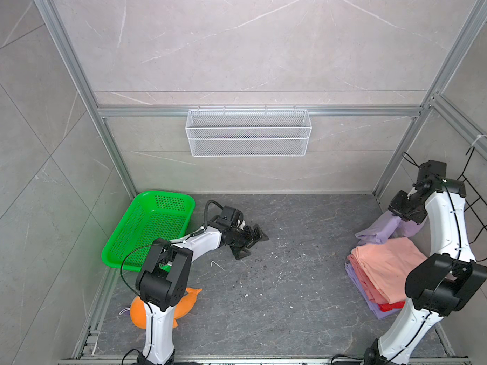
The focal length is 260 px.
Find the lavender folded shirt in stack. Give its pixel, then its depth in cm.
(380, 315), 85.8 cm
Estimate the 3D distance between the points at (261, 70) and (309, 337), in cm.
88.2
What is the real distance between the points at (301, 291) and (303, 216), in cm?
35.7
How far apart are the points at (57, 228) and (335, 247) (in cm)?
97.6
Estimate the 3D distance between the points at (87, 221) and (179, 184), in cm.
42.7
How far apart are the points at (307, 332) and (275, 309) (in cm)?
12.2
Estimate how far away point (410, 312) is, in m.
0.562
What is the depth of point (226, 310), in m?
0.878
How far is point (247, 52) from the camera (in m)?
0.800
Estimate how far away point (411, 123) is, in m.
0.979
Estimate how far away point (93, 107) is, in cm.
90.0
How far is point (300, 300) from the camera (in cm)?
90.0
